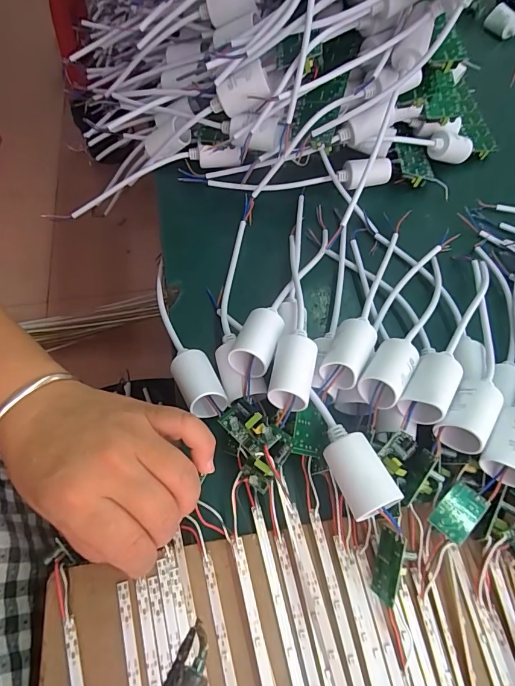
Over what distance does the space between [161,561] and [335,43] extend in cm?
43.9

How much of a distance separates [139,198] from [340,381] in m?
1.353

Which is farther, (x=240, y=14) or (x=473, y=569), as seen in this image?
(x=240, y=14)

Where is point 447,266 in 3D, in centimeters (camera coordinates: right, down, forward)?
(18.3, -7.4, 37.4)

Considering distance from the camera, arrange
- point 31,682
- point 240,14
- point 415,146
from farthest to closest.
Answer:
point 415,146 > point 240,14 > point 31,682

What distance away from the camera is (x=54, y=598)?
0.220 m

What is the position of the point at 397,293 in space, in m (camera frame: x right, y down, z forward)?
(0.118, -0.041, 0.329)

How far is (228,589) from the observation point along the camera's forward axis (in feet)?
0.750

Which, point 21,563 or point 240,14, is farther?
point 240,14

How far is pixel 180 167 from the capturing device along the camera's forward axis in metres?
0.408

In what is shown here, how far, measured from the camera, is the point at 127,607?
0.220m

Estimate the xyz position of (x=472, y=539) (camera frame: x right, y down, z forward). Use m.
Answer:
(0.138, 0.126, 0.250)

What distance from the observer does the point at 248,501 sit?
251 millimetres

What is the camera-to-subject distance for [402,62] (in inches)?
12.95

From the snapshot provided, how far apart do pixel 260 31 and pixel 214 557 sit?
1.284ft

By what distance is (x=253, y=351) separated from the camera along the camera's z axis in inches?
9.90

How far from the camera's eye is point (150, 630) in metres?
0.216

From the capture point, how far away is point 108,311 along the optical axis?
3.715 ft

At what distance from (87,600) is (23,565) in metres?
0.065

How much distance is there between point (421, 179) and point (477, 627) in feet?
1.263

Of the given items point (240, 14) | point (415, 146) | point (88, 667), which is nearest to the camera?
point (88, 667)

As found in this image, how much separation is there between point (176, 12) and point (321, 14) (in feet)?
0.508

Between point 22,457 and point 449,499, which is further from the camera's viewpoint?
point 449,499
